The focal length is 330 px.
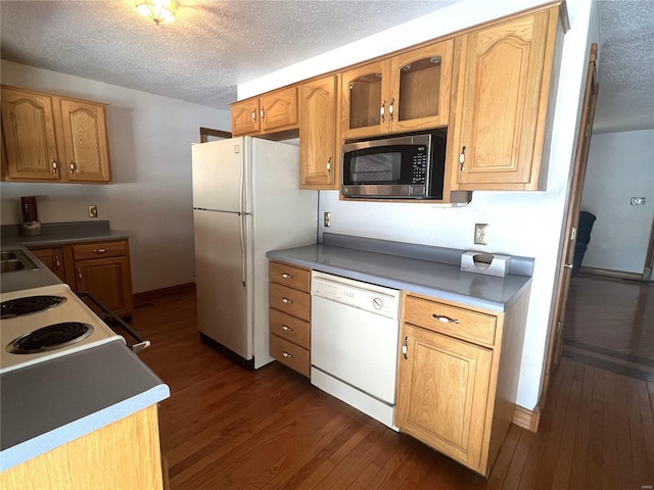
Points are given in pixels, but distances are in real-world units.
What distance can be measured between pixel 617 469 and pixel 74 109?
179 inches

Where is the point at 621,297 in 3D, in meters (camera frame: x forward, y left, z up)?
(4.33, -3.91, -0.70)

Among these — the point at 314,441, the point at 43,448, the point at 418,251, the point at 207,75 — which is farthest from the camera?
the point at 207,75

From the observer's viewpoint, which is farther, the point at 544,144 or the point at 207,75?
the point at 207,75

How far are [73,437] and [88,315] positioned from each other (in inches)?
23.2

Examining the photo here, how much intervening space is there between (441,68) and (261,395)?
2.20 m

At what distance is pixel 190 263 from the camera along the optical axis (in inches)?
167

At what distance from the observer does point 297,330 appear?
2.24m

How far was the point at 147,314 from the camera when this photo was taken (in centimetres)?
344

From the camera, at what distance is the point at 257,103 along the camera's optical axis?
2.67 m

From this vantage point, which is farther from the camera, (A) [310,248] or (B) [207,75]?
(B) [207,75]

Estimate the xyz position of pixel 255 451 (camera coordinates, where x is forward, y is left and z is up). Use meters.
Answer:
(1.69, 0.37, -1.07)

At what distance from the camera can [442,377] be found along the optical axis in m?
1.55

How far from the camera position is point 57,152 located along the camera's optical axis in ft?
9.38

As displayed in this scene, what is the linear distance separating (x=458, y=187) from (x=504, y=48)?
2.10 feet

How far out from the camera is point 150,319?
3.33 m

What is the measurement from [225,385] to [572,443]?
6.86 feet

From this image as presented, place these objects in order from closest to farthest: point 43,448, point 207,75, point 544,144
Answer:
point 43,448, point 544,144, point 207,75

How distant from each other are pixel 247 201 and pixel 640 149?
6261 mm

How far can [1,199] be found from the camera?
2875 mm

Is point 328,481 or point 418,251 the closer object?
point 328,481

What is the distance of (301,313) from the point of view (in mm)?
2195

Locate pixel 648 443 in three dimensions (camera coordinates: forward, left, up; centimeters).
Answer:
(178, -175, -108)
